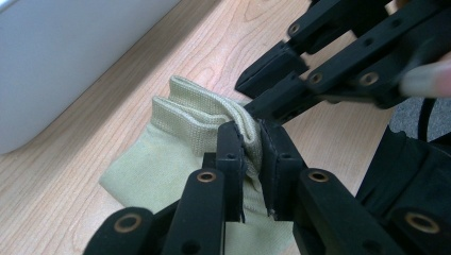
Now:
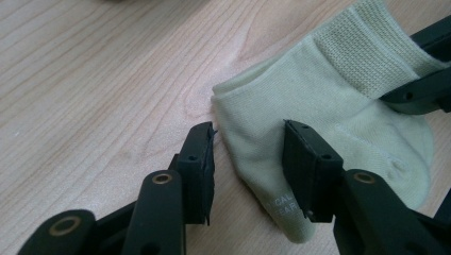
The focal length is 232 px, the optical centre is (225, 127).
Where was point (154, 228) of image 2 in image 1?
on the gripper
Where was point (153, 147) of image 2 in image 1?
out of view
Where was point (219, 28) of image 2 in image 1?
[103, 158]
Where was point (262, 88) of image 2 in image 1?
hidden
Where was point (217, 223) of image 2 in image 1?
out of view
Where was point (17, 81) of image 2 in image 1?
out of view
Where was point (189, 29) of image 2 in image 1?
[77, 165]
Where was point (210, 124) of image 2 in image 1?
on the gripper
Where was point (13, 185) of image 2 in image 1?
out of view
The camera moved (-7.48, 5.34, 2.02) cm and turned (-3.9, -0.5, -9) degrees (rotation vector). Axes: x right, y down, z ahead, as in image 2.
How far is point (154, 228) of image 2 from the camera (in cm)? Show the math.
Same point in image 1: it moves with the camera, so can't triangulate
Depth by eye ≈ 5.0 cm
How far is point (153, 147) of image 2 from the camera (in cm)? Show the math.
Same point in image 1: out of view, so can't triangulate
Depth by eye ≈ 11.1 cm
